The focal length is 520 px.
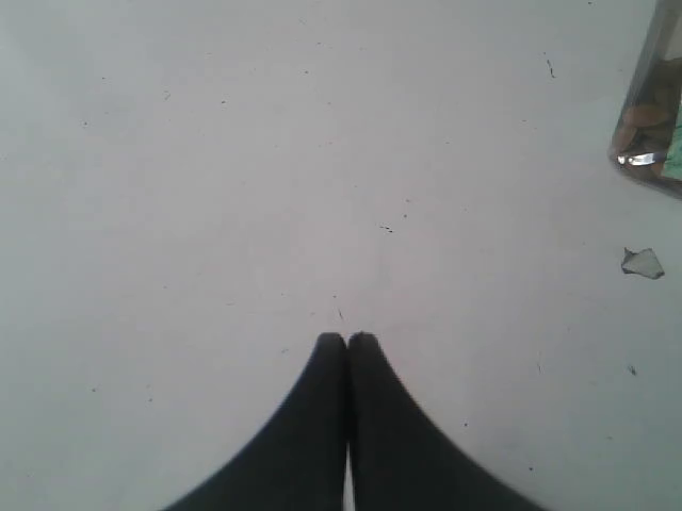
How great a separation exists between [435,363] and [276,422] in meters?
0.182

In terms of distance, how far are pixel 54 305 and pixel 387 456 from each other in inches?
11.32

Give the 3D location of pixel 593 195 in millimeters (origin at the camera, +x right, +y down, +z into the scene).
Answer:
(155, -22, 323)

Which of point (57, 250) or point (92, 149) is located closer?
point (57, 250)

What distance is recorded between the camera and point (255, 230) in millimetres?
329

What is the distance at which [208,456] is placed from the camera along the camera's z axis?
0.762 ft

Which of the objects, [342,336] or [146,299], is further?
[146,299]

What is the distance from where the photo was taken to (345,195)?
34.5 centimetres

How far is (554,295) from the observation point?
27.3 cm

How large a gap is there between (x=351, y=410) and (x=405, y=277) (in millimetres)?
204

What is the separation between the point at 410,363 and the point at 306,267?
8.5cm

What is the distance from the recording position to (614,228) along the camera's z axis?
0.990 feet

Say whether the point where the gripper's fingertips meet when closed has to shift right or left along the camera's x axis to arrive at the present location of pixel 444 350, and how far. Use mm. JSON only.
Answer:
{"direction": "right", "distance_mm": 50}

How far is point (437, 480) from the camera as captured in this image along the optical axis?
0.212 feet

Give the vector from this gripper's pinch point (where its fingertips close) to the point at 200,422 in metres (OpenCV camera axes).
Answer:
(-0.066, 0.056, 0.124)

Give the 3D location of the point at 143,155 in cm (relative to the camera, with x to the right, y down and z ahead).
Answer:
(-14.9, -5.8, 40.0)

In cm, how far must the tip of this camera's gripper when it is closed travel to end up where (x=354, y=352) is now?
1.7

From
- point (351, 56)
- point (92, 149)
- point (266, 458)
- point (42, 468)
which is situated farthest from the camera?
point (351, 56)

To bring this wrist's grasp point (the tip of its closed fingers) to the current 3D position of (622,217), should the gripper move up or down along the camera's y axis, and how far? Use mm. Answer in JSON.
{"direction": "up", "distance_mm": 40}

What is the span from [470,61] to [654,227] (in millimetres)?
222

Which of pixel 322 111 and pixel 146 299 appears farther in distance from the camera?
pixel 322 111

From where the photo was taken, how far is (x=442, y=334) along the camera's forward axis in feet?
0.859

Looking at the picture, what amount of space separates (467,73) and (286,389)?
311mm

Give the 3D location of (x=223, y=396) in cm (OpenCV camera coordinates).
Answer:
(-5.5, 7.9, 25.2)

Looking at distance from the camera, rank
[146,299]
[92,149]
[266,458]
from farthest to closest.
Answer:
[92,149], [146,299], [266,458]

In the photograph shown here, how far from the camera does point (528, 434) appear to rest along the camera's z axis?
224mm

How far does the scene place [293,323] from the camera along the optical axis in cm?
27.6
